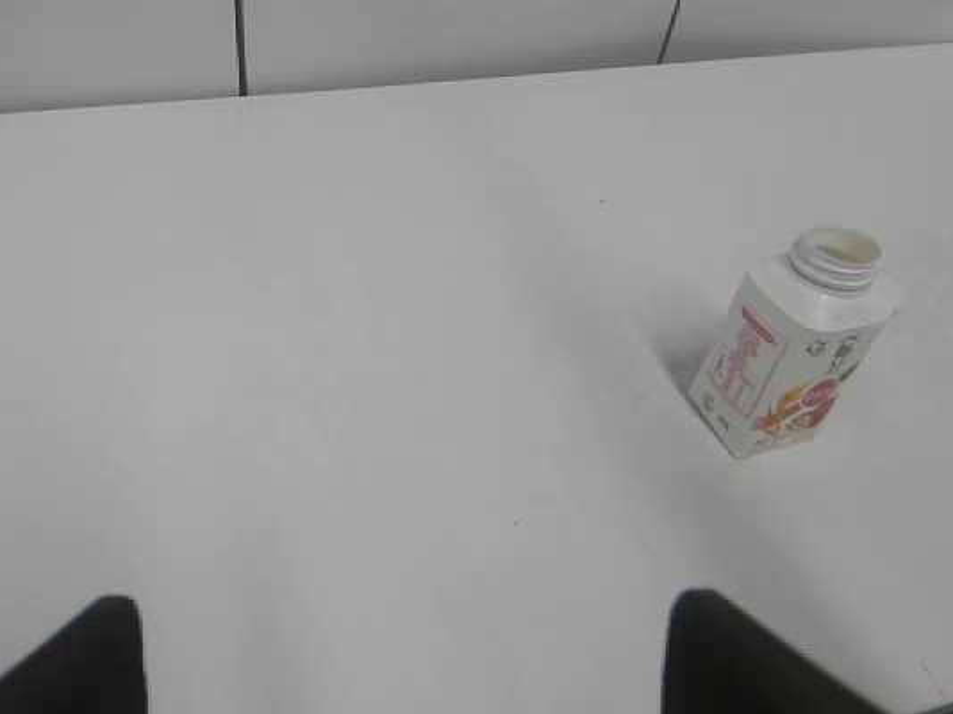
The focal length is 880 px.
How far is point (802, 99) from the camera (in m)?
0.730
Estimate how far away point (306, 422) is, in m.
0.458
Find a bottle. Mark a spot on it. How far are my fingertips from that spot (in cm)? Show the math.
Where the fingertips would meet: pixel (405, 658), depth ≈ 12.0 cm
Bottle: pixel (811, 307), depth ≈ 40.0 cm
Forward = object depth - fingertip depth = 40.0 - 12.0 = 28.0 cm
Right of the fingertips ≈ 19.0 cm
Down from the fingertips ≈ -7.7 cm
Straight-line distance = √(forward² + right² + down²) = √(28.0² + 19.0² + (-7.7)²) = 34.7 cm
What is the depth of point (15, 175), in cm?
59.3
